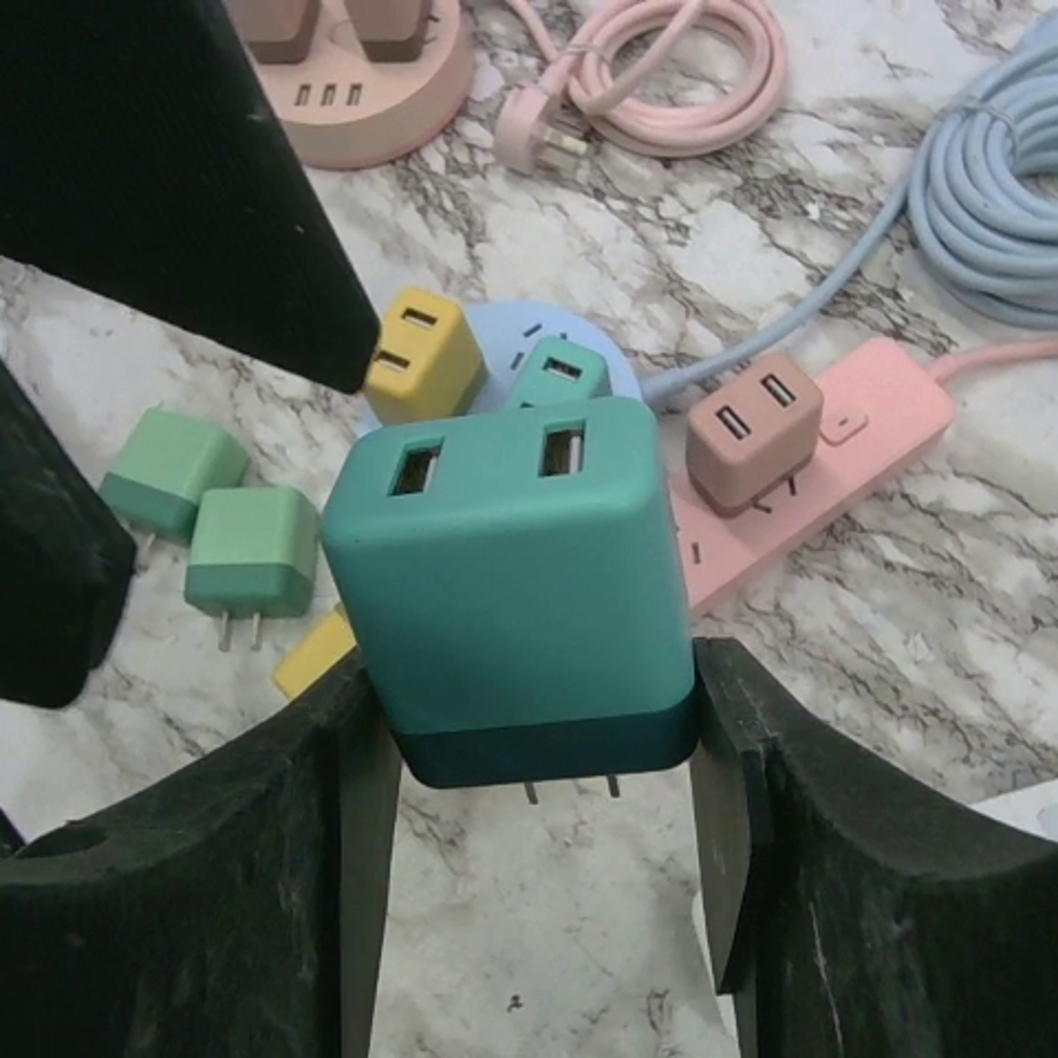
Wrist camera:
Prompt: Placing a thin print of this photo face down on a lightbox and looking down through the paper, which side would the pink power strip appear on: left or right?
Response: left

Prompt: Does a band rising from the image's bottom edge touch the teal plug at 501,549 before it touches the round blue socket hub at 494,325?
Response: yes

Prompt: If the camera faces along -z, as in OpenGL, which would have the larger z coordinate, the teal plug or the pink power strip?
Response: the teal plug

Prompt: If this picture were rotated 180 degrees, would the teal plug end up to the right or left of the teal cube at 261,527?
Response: left

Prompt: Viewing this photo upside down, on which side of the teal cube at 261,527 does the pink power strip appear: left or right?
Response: left

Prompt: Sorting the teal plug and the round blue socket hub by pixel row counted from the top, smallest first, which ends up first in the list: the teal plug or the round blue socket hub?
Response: the round blue socket hub

